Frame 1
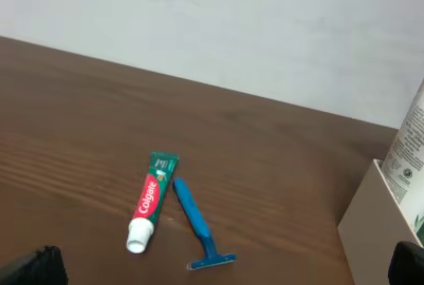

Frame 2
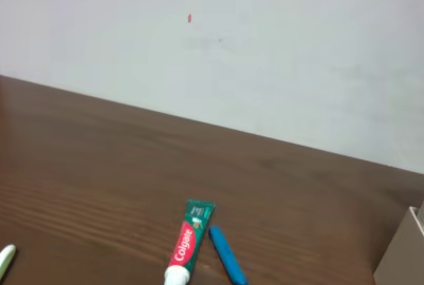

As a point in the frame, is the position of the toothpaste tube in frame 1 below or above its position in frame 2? Above
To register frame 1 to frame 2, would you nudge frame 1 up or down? Down
